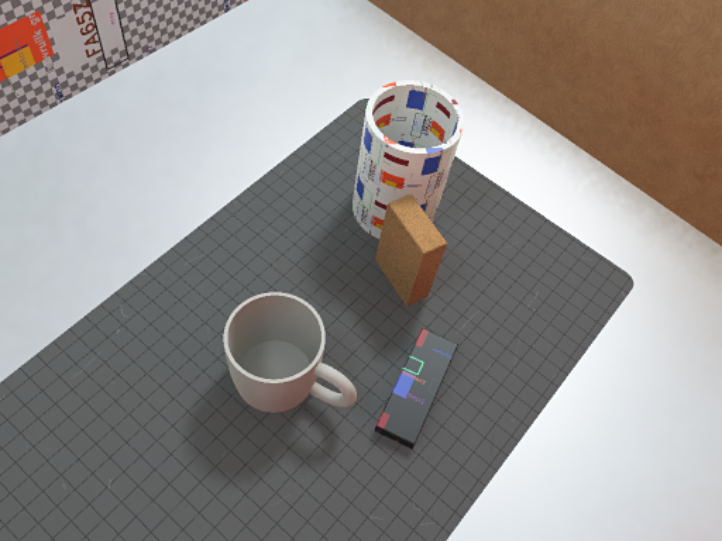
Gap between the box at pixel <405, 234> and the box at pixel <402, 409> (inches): 1.1 inches
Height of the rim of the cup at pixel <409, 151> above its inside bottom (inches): 4.4 inches
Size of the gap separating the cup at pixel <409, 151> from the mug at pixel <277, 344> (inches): 4.8 inches
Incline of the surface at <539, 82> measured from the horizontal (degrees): 90°
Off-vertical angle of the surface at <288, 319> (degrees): 3°
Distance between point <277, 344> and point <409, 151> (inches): 7.3 inches
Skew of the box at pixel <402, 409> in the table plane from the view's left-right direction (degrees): 65°
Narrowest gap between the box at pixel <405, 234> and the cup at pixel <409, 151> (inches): 0.4 inches
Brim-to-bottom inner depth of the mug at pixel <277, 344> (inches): 2.6 inches
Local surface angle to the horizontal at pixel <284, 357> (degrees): 0°
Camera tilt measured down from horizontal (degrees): 58°
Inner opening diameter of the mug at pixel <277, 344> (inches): 2.6 inches
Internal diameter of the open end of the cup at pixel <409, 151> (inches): 2.7 inches
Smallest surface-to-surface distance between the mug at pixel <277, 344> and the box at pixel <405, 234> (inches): 3.6 inches
